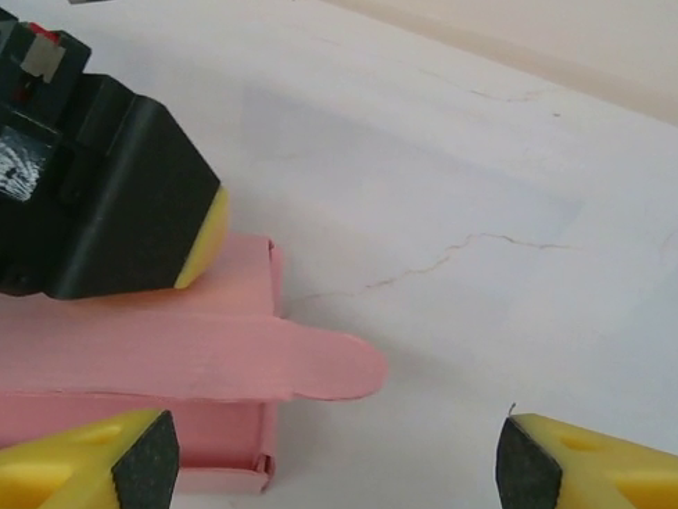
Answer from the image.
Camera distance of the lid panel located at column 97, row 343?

6 inches

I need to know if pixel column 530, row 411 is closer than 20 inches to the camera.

yes

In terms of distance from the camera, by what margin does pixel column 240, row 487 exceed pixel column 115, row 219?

3 inches

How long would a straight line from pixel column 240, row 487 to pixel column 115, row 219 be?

5 inches

